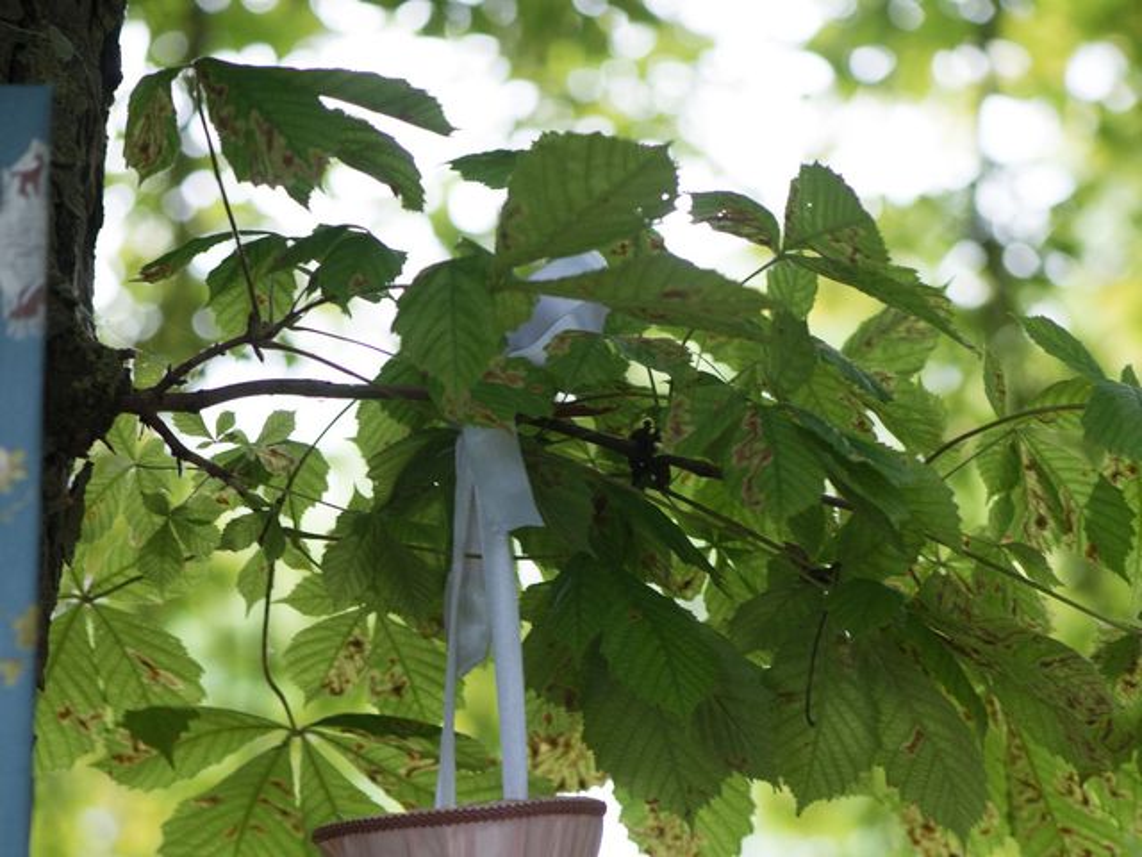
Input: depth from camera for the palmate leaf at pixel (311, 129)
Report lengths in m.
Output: 1.223 metres
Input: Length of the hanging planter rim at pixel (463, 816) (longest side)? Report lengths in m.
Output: 0.144 metres
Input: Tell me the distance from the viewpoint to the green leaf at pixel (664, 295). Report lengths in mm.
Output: 1114 millimetres
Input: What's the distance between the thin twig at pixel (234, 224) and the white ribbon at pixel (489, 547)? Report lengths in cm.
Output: 22.0 centimetres
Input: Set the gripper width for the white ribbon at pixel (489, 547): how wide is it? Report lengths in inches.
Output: 1.3 inches
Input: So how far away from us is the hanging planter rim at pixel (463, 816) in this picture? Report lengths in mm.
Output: 1116 millimetres
